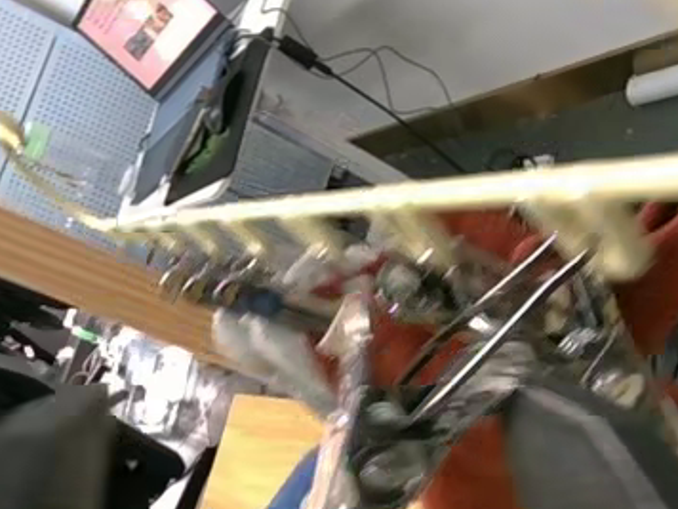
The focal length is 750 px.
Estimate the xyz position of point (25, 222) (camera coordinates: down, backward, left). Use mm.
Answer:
(-23, -481, 210)

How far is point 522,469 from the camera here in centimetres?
9.8

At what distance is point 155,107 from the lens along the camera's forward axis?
1607mm

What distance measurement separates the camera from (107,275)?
513 mm

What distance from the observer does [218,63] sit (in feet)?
4.046

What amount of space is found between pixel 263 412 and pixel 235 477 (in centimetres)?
6.6

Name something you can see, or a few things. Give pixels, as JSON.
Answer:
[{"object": "metal clip", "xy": [381, 422]}]

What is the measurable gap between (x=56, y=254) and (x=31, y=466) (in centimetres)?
44.7

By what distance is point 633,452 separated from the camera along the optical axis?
81 millimetres

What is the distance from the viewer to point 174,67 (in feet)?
4.513

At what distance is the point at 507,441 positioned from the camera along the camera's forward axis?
0.102m

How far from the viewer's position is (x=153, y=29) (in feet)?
4.416

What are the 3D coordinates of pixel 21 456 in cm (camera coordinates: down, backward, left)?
(2.3, -7.9, 3.6)
